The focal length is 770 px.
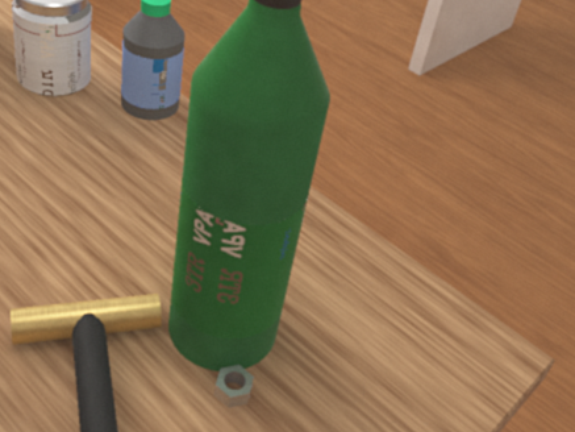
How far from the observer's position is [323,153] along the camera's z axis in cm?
191.0

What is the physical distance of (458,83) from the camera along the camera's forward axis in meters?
2.268

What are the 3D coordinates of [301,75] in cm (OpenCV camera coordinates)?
(0.8, -8.2, 45.0)

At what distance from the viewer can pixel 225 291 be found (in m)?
0.542

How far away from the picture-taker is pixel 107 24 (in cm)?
220.7

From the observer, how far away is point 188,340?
591 millimetres

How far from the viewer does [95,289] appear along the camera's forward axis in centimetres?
64.3

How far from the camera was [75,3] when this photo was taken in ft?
2.513

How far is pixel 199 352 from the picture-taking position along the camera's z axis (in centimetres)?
59.3

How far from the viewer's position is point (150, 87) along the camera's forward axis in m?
0.796
